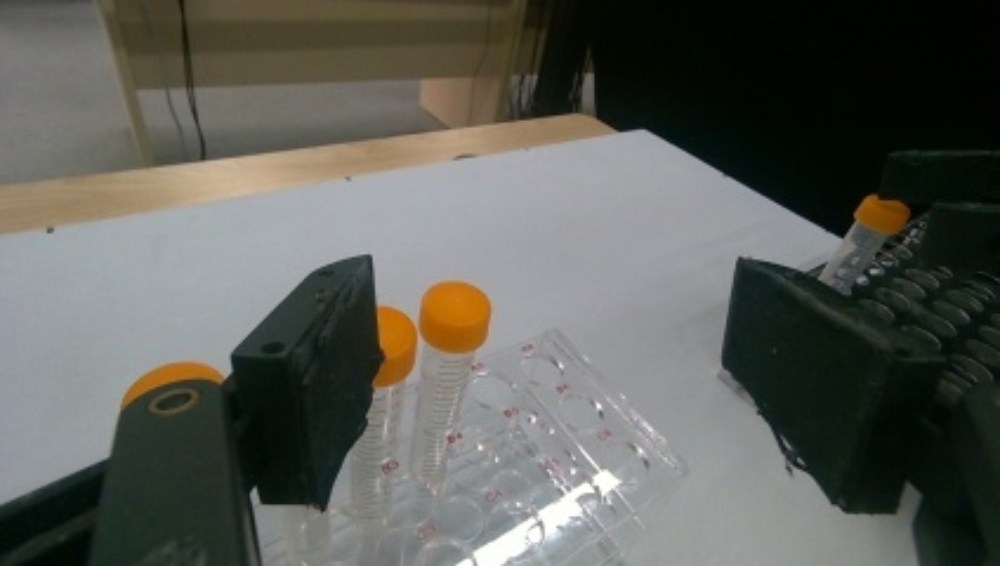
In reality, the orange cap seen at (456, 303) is 2 cm wide.
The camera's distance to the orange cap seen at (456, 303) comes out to 15 cm.
